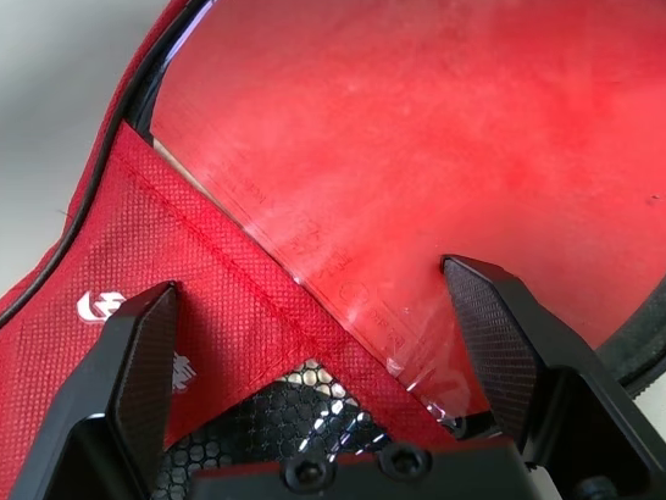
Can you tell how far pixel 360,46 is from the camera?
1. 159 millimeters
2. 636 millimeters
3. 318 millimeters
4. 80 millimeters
1

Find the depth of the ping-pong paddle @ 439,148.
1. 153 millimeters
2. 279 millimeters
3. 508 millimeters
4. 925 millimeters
1

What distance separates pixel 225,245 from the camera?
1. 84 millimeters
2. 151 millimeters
2

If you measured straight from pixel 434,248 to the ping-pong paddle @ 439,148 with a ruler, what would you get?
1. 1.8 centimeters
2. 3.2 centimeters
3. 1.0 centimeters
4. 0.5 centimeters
2

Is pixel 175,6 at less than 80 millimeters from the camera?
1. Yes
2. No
2

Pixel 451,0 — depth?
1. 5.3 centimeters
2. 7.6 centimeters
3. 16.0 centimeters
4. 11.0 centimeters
3

